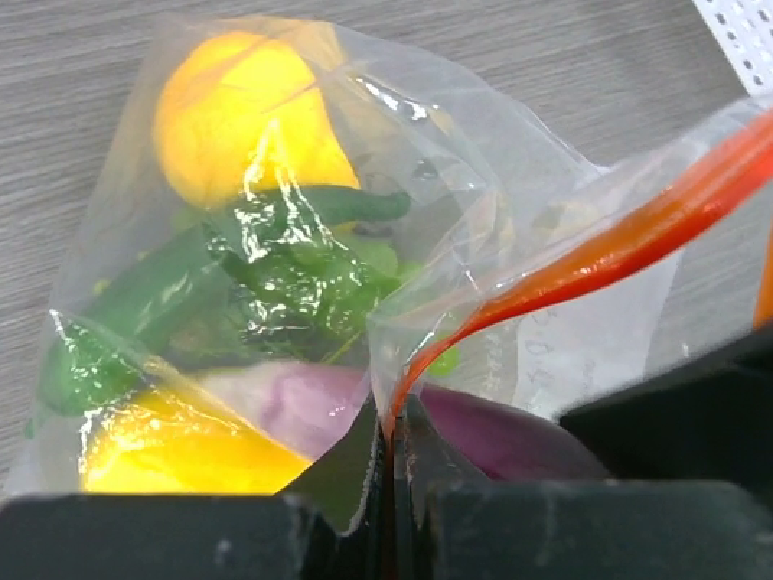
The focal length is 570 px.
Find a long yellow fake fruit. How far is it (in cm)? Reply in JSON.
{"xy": [241, 121], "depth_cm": 24.6}
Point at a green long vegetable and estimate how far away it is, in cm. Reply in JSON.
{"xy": [273, 247], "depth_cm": 26.1}
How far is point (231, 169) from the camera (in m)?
0.251
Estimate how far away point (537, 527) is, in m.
0.033
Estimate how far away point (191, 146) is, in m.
0.247
